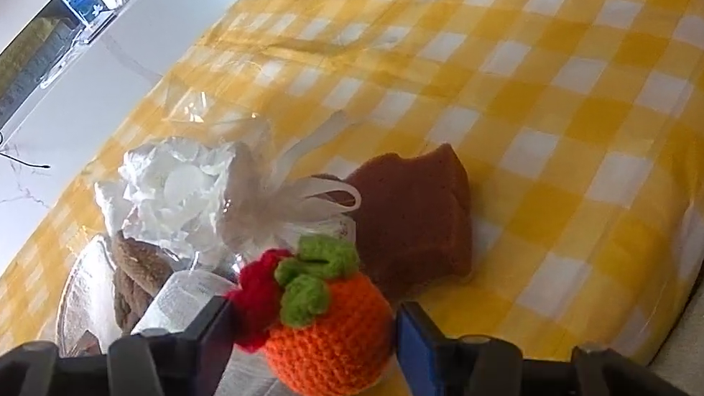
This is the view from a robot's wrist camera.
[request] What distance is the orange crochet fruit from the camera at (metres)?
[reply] 0.124 m.
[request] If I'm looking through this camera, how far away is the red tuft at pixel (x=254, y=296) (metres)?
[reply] 0.129 m.
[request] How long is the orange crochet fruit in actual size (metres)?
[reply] 0.033 m.
